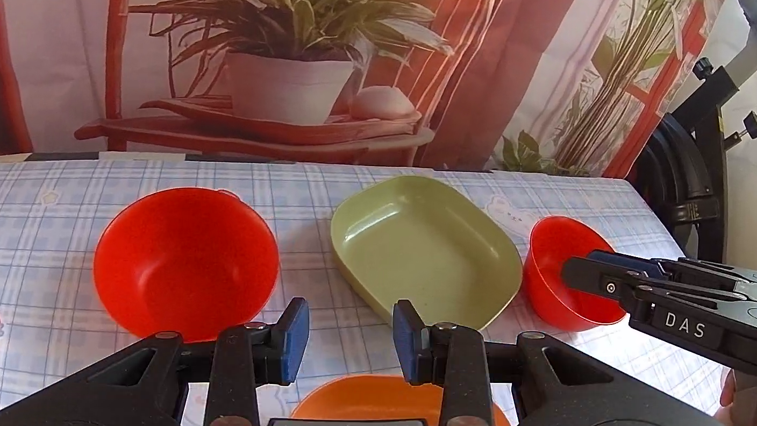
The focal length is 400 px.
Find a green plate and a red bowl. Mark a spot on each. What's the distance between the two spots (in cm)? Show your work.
Green plate: pixel (408, 238), depth ~ 34.6 cm
Red bowl: pixel (187, 262), depth ~ 27.5 cm
Difference across the image ~ 16.9 cm
Depth difference = 34.6 - 27.5 = 7.1 cm
Total distance = sqrt(difference across the image**2 + depth difference**2) = sqrt(16.9**2 + 7.1**2) = 18.3 cm
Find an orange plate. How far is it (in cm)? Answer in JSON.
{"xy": [354, 398], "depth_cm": 21.0}
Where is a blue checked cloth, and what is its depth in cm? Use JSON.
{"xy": [11, 233], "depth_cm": 25.2}
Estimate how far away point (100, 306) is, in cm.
23.9
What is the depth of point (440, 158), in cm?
59.8
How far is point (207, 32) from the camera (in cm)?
36.1
